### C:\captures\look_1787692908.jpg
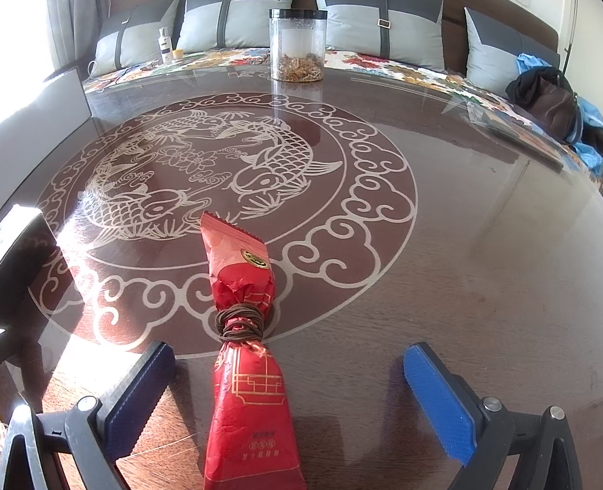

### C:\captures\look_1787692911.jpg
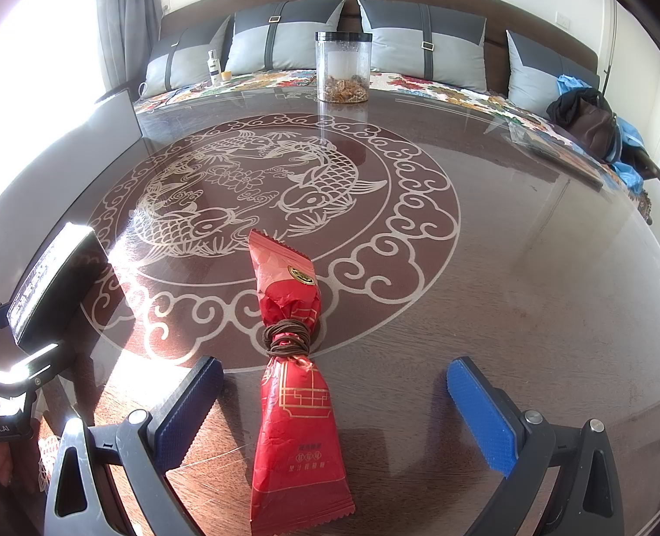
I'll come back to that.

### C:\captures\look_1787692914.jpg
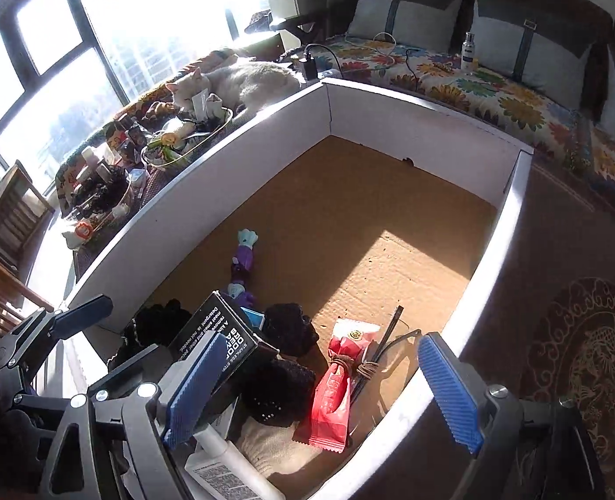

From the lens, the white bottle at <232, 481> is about 139 mm away.
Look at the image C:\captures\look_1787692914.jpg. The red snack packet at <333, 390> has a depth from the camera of 169 mm.
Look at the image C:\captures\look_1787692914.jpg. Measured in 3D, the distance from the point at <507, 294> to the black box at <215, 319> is 283 mm.
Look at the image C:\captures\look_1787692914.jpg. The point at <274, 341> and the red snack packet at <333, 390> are 65 mm apart.
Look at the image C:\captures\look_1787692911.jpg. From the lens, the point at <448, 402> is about 100 mm away.
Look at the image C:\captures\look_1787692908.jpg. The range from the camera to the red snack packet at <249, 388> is 76 mm.
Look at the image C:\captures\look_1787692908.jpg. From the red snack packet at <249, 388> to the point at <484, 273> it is 151 mm.
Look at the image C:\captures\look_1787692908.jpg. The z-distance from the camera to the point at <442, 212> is 177 mm.
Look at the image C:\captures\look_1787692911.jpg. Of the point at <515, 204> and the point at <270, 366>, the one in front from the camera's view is the point at <270, 366>.
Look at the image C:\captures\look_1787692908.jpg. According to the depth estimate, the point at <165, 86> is 380 mm from the camera.
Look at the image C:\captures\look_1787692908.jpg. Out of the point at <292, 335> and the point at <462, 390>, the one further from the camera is the point at <292, 335>.
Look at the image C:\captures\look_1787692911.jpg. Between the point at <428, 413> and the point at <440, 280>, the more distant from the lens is the point at <440, 280>.
